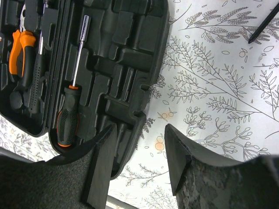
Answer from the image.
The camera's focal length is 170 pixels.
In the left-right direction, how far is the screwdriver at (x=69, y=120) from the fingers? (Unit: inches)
left 4.2 in
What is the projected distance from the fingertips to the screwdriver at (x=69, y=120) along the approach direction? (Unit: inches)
2.5 in
